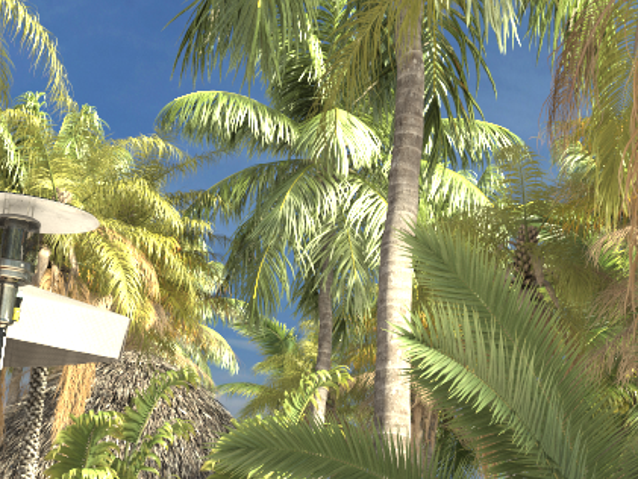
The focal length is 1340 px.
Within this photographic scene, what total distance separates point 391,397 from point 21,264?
8.59m

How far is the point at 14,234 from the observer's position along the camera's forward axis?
558 cm

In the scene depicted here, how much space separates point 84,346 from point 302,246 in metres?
27.6

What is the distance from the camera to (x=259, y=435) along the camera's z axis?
712 cm

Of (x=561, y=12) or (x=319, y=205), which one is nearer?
(x=561, y=12)

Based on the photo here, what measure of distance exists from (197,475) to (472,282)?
58.8 ft

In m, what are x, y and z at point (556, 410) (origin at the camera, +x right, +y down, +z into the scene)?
(1.06, 0.77, 6.13)

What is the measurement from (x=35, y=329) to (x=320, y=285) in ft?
84.2

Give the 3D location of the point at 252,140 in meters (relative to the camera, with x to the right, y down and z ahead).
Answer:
(-1.63, -2.40, 32.68)

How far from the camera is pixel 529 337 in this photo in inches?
269

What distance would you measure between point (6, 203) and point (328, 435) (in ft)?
7.48

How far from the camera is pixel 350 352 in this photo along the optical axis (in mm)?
39756

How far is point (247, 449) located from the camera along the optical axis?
7144 mm

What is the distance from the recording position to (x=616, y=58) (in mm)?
12052

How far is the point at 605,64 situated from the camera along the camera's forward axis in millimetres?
11939

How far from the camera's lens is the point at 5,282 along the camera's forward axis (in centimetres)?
555

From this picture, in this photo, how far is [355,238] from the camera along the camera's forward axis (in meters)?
30.1

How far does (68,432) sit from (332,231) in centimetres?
1679

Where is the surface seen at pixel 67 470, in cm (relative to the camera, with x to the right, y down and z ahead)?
(-284, 261, 1494)
